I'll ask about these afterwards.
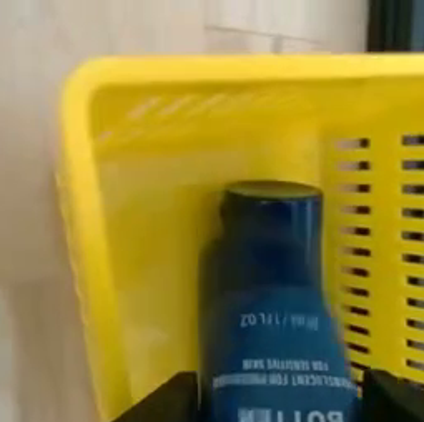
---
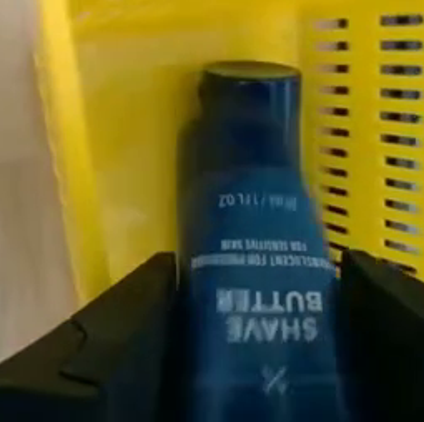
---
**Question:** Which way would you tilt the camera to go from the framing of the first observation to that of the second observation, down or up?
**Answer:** down

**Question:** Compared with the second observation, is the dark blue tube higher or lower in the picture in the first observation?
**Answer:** lower

